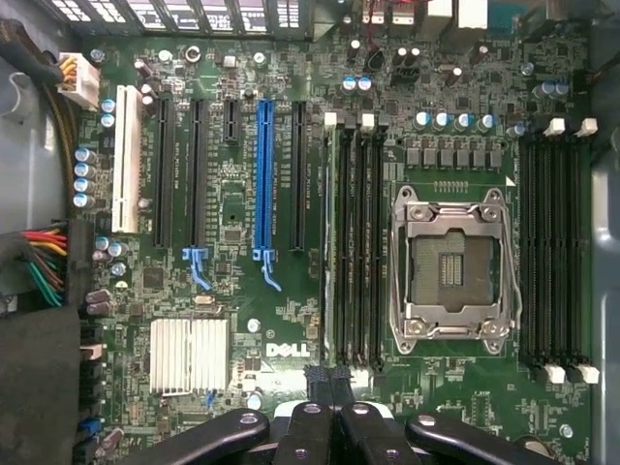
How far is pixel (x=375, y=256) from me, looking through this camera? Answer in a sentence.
As far as I can tell, pixel (x=375, y=256) is 23.4 centimeters from the camera.

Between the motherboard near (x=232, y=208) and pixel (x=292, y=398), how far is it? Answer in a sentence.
The actual distance between pixel (x=292, y=398) and the motherboard near (x=232, y=208) is close to 12.1 centimeters.

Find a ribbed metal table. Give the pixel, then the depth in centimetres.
I can't find the ribbed metal table in this picture.

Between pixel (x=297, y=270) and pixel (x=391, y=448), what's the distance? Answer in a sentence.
The straight-line distance between pixel (x=297, y=270) and pixel (x=391, y=448) is 15.7 centimeters.

